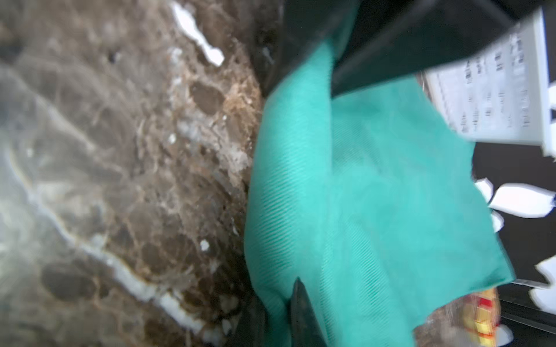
At what distance from the camera does the spot at pixel (179, 93) appear, in inches? Reply in plain English.
Seen from the camera, the spot at pixel (179, 93) lies at a depth of 3.5 inches.
From the camera, how far is the spot at pixel (57, 151), in inches? Reply in plain English.
The camera sees the spot at pixel (57, 151) at a depth of 2.6 inches.
Between the spot at pixel (85, 286) and the spot at pixel (341, 280), what's closest to the camera? Reply in plain English.
Of the spot at pixel (341, 280) and the spot at pixel (85, 286), the one nearer the lens is the spot at pixel (85, 286).
